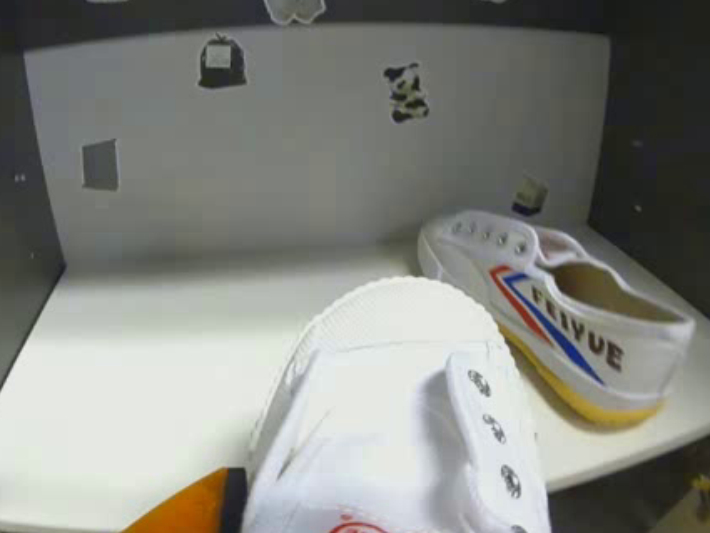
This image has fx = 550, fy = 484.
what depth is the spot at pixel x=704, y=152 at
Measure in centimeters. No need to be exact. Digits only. 32
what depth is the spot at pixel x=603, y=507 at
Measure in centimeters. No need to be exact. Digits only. 40
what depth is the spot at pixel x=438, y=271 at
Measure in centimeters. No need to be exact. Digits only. 38
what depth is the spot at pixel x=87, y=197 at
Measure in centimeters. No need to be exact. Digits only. 38
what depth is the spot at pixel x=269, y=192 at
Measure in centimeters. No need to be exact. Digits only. 42
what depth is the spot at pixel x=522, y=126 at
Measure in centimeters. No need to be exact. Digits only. 44
